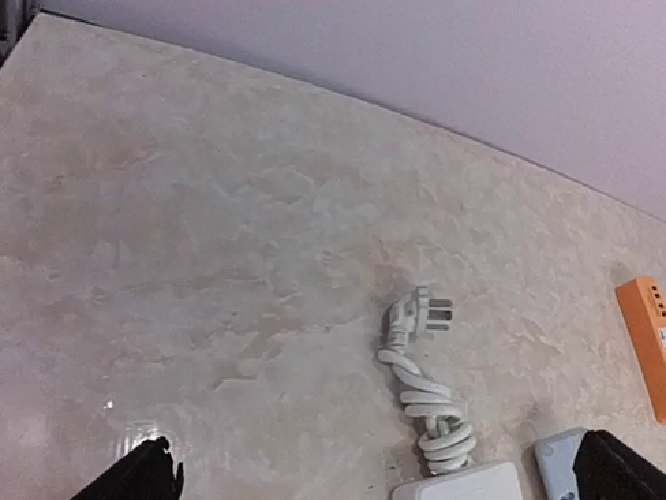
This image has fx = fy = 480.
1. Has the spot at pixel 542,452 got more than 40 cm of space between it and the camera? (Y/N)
N
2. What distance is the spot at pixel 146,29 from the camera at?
Close to 34.2 cm.
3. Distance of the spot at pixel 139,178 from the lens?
28.7 cm.
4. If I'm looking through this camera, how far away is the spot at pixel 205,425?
Roughly 23.7 cm from the viewpoint.
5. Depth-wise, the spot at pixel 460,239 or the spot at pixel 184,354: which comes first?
That's the spot at pixel 184,354.
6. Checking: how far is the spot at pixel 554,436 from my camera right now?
The camera is 30.8 cm from the spot at pixel 554,436.
